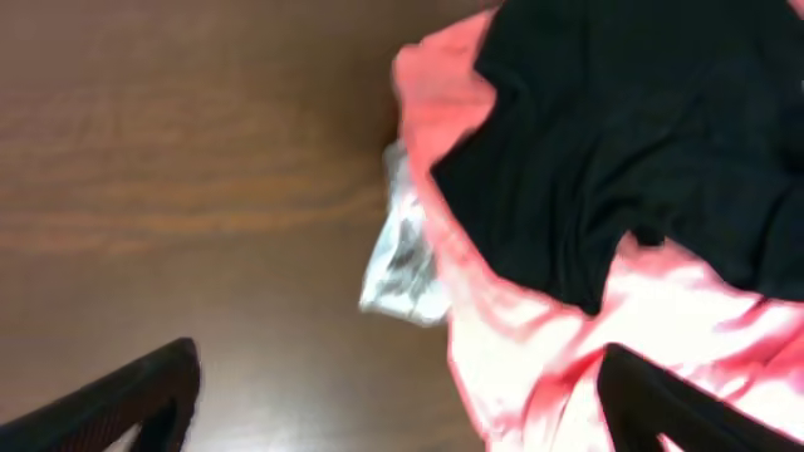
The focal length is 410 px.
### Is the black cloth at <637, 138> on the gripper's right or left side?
right

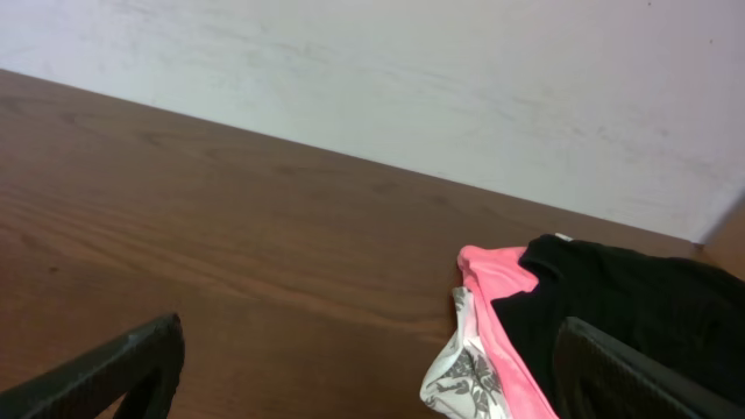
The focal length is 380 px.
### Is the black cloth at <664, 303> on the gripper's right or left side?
right

